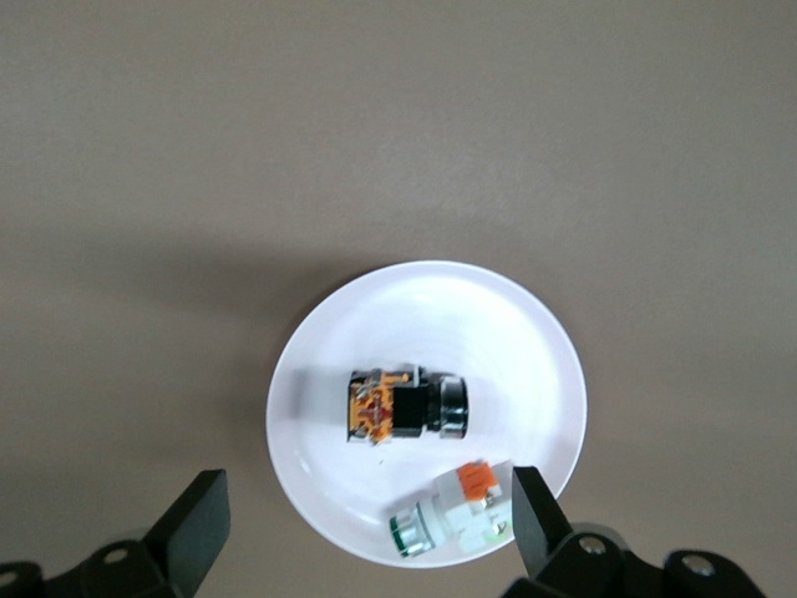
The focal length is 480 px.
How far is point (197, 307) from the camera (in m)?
0.28
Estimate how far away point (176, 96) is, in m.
0.26
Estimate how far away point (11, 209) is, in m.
0.26
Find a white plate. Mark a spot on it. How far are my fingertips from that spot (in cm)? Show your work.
Where the fingertips would meet: at (369, 476), depth ≈ 16.4 cm
White plate: at (443, 317), depth ≈ 28.2 cm
Forward = object depth - fingertip depth = 28.2 - 16.4 = 11.8 cm
Right of the fingertips ≈ 3.6 cm
Down from the fingertips ≈ -5.0 cm
Total distance = sqrt(forward^2 + right^2 + down^2) = sqrt(11.8^2 + 3.6^2 + (-5.0)^2) = 13.3 cm
